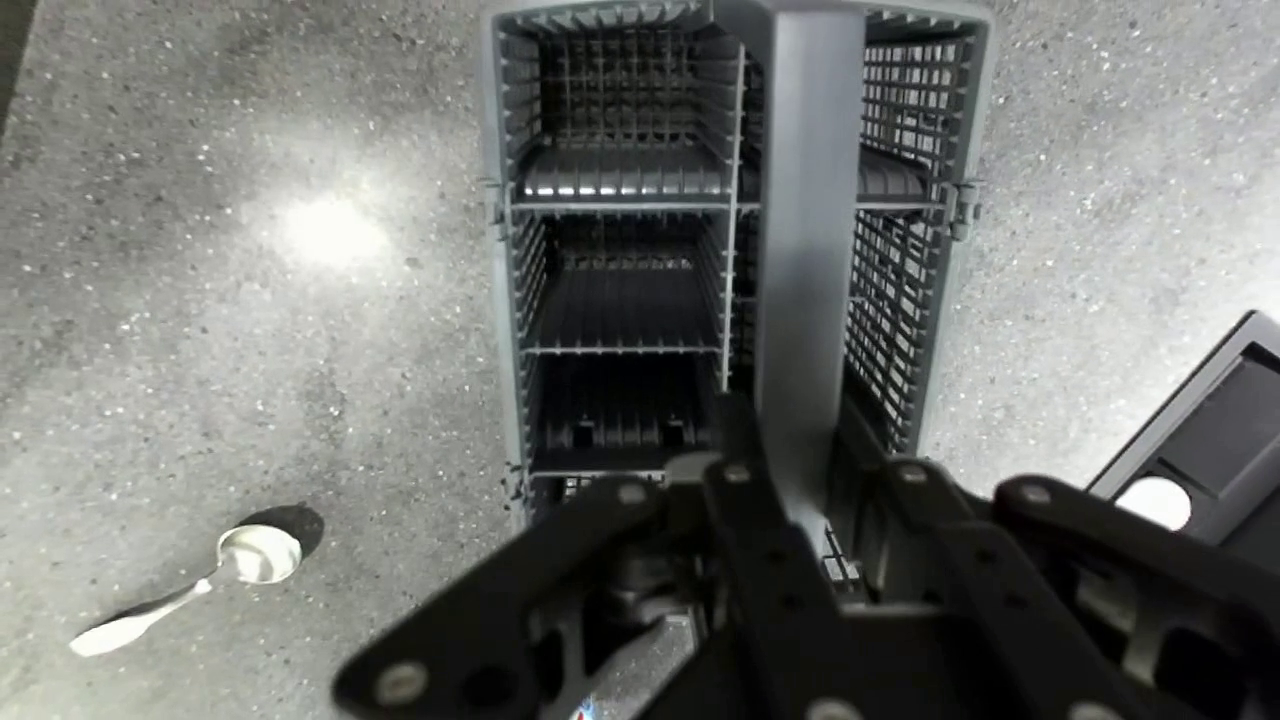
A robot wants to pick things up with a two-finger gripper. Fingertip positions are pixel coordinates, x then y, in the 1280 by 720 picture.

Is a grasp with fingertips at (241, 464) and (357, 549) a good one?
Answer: No

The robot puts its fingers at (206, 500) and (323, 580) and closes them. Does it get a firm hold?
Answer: Yes

